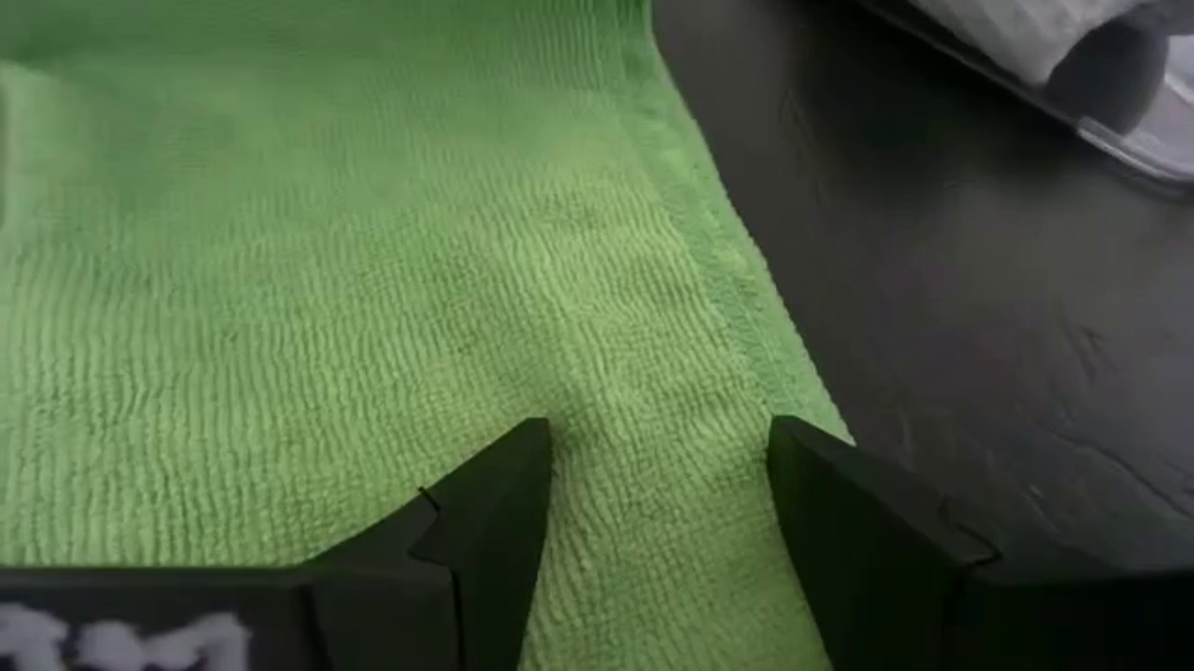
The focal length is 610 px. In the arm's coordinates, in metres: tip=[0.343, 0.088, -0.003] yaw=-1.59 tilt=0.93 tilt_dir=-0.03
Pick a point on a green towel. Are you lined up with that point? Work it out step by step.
Green towel: at (375, 241)
Spot straight below the gripper: (659, 443)
Error right in the picture ≈ -0.058 m
Error up in the picture ≈ 0.042 m
Picture right, in the arm's axes = (cos(yaw), sin(yaw)) = (cos(-1.59), sin(-1.59)) = (-0.019, -1.000)
Picture up, in the arm's axes = (-sin(yaw), cos(yaw)) = (1.000, -0.019)
Move = error right · picture right + error up · picture up = -0.058 · (-0.019, -1.000) + 0.042 · (1.000, -0.019) = (0.043, 0.057) m
Goal = tip + move = (0.343, 0.088) + (0.043, 0.057) = (0.386, 0.145) m
Length of the move = √(0.043² + 0.057²) = 0.071 m
Lined up (within 0.02 m)? 0.071 ≥ 0.02, so no
